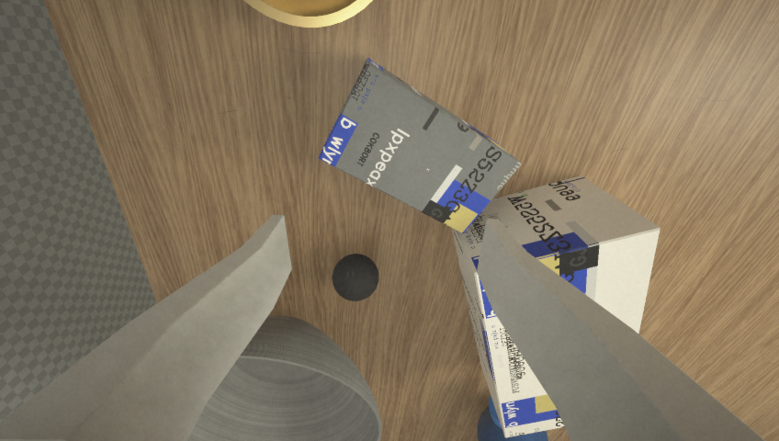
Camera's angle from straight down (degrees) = 31
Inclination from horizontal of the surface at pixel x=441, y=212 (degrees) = 0
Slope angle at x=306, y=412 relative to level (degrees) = 52
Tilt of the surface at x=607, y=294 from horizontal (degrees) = 0
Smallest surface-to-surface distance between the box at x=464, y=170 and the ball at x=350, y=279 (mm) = 58
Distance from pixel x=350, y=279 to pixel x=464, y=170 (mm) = 99
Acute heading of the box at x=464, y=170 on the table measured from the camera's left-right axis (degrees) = 31
